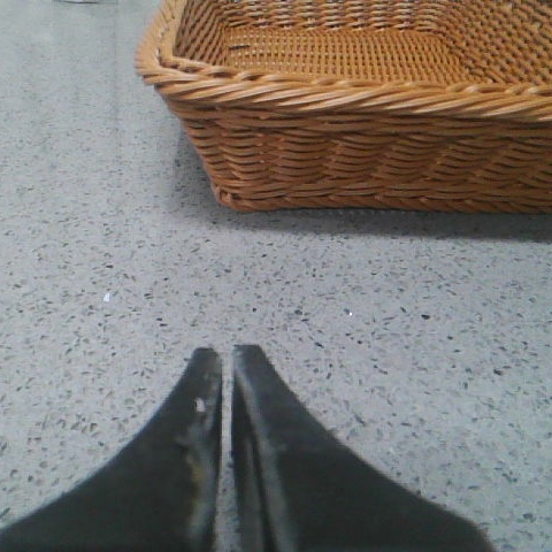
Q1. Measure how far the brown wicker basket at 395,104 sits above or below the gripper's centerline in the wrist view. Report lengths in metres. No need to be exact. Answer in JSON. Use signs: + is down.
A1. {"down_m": -0.05}

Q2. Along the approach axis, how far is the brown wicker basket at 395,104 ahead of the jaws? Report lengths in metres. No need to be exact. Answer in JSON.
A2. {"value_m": 0.10}

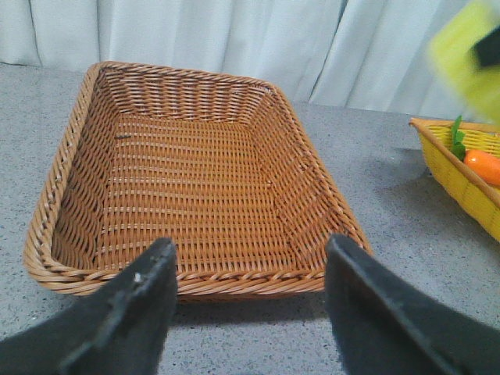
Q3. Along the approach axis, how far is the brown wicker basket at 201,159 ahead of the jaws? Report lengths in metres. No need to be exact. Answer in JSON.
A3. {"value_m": 0.33}

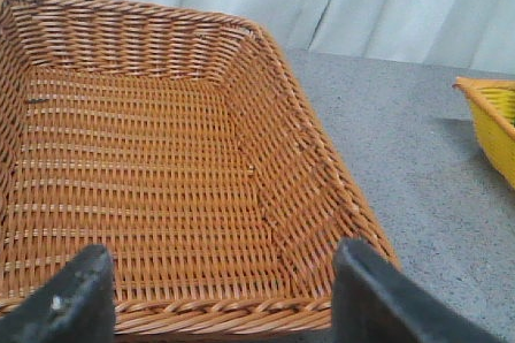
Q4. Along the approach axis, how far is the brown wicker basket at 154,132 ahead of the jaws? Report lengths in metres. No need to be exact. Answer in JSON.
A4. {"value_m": 0.33}

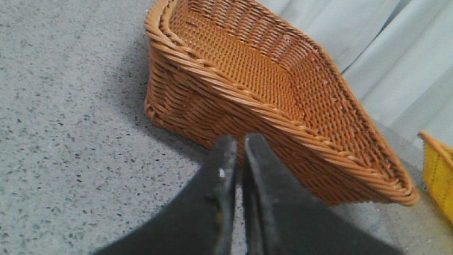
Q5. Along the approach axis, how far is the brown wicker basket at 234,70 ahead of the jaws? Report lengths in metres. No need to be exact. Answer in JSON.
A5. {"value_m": 0.30}

